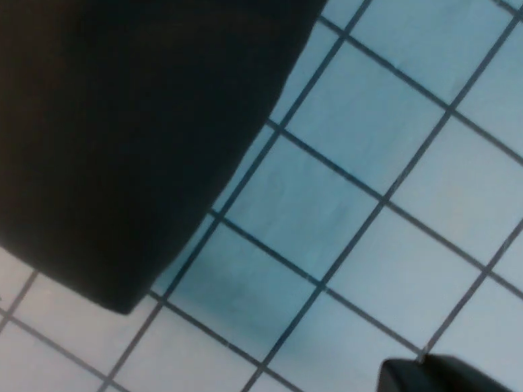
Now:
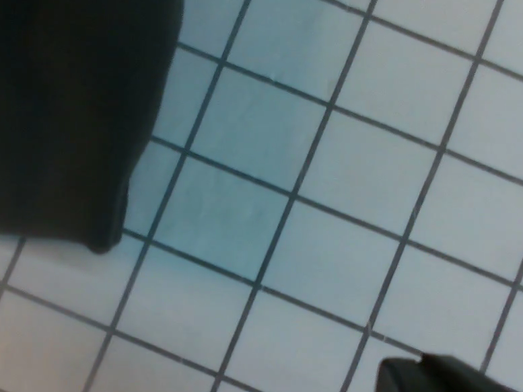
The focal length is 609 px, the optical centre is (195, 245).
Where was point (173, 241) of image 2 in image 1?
[245, 225]
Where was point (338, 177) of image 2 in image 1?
[435, 193]
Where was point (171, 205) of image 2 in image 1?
[251, 187]
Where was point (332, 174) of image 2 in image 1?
[431, 189]
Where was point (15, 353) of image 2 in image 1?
[62, 304]
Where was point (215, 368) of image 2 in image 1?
[260, 359]
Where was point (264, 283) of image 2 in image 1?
[329, 287]
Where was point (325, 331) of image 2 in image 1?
[380, 347]
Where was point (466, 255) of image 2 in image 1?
out of view
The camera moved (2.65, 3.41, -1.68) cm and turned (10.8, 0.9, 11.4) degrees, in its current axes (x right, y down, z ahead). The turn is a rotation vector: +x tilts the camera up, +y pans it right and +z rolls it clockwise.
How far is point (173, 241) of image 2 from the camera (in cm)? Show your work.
Same point in image 1: (245, 225)
Lens distortion: small
Corrected for the turn = (245, 225) rotated by (-10.8, -0.9, -11.4) degrees = (242, 331)
Shift in y = 331 - 241 = 90 px
Pixels from centre = 331 - 245 = 86 px
Depth = (focal length × move down - pixels from centre × move ahead) / shift = (609 × 3.41 - 86 × (-1.68)) / 90 = (2076.69 - (-144.48)) / 90 = 2221.17 / 90 = 24.7 cm
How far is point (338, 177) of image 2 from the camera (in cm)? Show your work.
Same point in image 1: (435, 193)
Lens distortion: small
Corrected for the turn = (435, 193) rotated by (-10.8, -0.9, -11.4) degrees = (419, 262)
Shift in y = 262 - 177 = 85 px
Pixels from centre = 262 - 245 = 17 px
Depth = (focal length × move down - pixels from centre × move ahead) / shift = (609 × 3.41 - 17 × (-1.68)) / 85 = (2076.69 - (-28.56)) / 85 = 2105.25 / 85 = 24.8 cm
